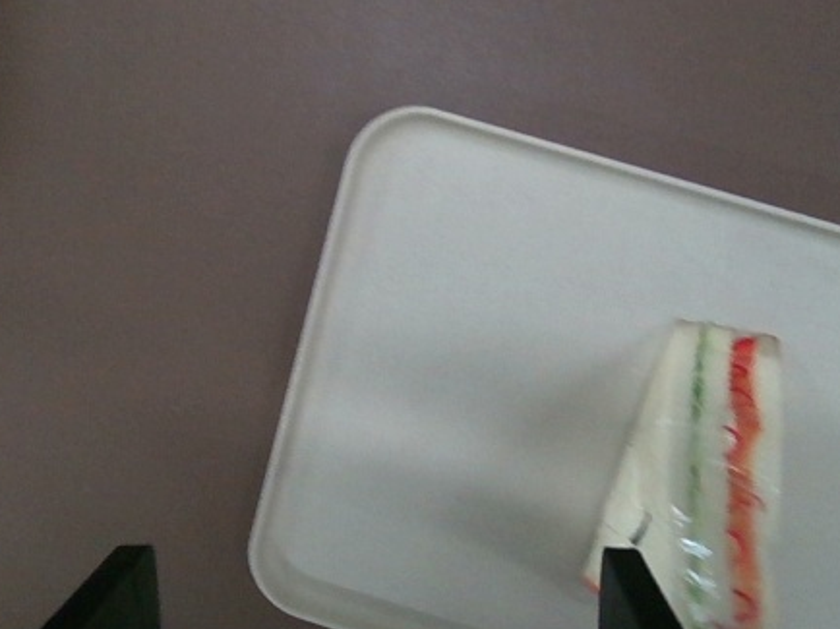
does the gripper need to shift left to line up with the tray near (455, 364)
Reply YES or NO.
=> NO.
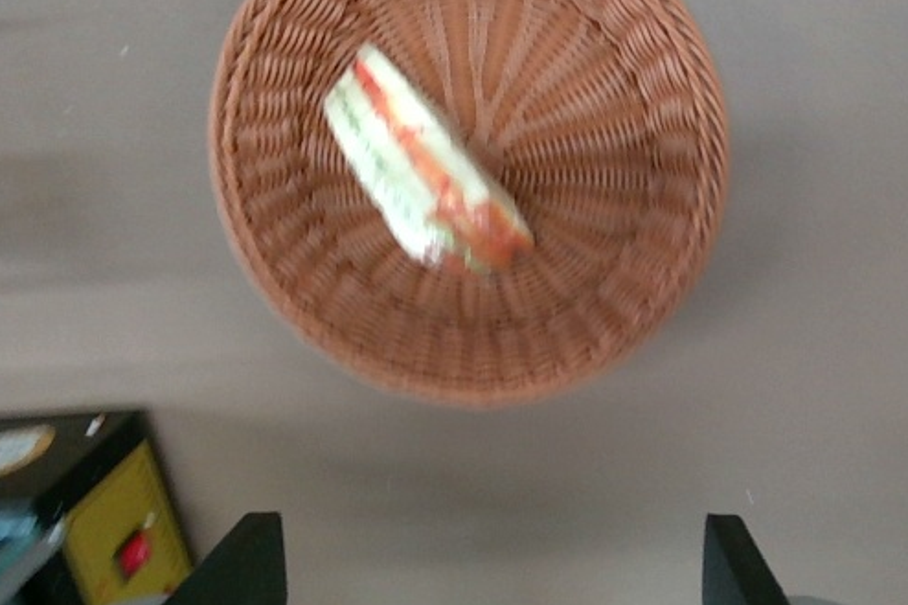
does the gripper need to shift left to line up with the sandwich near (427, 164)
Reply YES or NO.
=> YES.
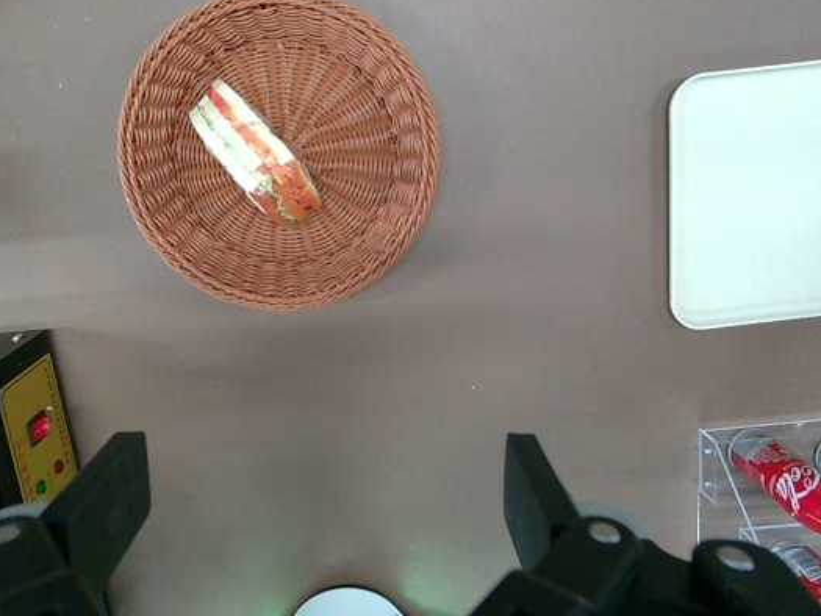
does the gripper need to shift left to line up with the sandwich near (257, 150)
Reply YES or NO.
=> YES.
